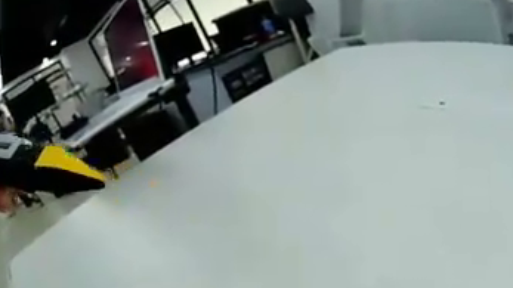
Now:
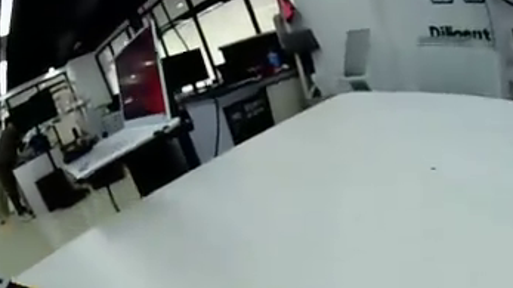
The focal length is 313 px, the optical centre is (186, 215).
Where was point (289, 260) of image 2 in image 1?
[297, 199]
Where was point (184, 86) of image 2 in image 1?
[179, 60]
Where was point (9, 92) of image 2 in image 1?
[5, 86]
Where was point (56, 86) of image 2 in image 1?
[53, 75]
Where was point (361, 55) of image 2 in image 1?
[356, 15]
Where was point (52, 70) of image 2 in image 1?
[46, 60]
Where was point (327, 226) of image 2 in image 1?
[335, 163]
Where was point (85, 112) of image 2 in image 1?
[83, 97]
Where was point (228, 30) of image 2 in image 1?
[219, 2]
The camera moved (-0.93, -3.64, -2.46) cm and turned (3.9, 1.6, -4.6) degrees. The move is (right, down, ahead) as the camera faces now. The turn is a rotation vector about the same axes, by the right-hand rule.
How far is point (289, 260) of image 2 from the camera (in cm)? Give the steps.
In image 1: (297, 199)
Lens distortion: too large to triangulate
Depth ≈ 32.4 cm
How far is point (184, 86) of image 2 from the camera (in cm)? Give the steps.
In image 1: (179, 60)
Lens distortion: too large to triangulate
Depth ≈ 236.4 cm
